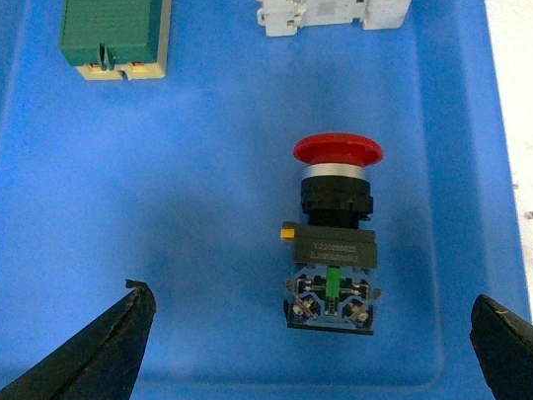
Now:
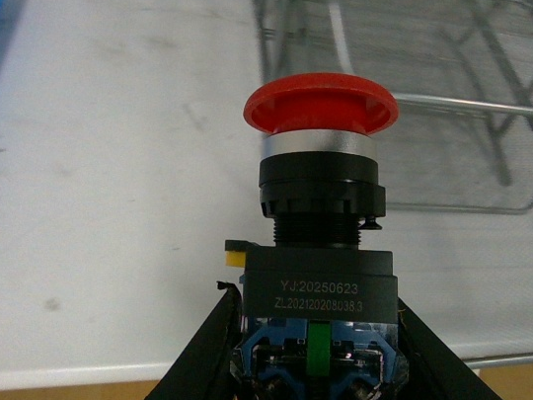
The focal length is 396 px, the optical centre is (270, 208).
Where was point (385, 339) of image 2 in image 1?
on the gripper
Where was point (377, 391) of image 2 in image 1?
on the gripper
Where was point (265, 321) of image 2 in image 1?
moved
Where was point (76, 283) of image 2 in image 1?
out of view
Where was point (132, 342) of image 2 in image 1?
out of view
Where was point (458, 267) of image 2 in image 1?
out of view
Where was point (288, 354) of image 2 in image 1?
moved
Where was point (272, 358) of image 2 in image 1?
moved
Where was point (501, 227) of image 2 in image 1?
out of view
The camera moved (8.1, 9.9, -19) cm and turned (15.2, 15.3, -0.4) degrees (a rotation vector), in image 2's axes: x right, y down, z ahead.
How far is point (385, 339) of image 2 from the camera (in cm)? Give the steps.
In image 1: it moves with the camera, so can't triangulate
Depth by eye ≈ 7.6 cm
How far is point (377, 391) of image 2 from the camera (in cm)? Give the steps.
In image 1: it moves with the camera, so can't triangulate
Depth by eye ≈ 7.3 cm
